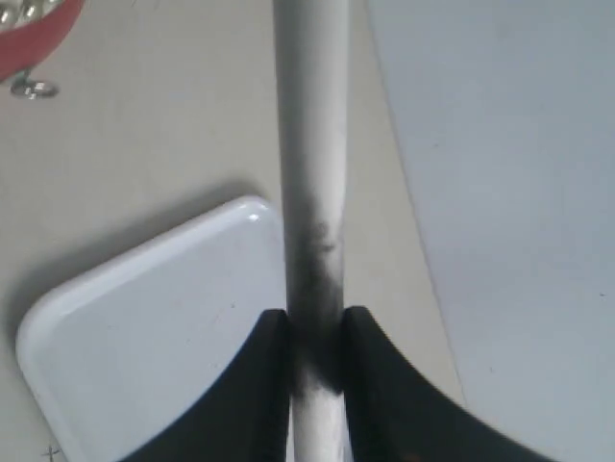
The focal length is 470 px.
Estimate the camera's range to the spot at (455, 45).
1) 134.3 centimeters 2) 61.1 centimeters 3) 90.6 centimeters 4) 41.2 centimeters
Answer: 4
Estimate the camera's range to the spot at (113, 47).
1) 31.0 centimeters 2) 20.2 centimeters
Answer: 1
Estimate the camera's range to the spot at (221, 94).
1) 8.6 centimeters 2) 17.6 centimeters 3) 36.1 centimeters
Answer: 3
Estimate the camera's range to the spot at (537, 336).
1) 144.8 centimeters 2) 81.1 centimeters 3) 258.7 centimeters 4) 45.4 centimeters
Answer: 4
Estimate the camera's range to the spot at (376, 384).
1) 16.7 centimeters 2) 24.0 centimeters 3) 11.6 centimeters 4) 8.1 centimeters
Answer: 4
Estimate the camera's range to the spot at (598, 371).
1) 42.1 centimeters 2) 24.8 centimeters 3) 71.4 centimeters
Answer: 1
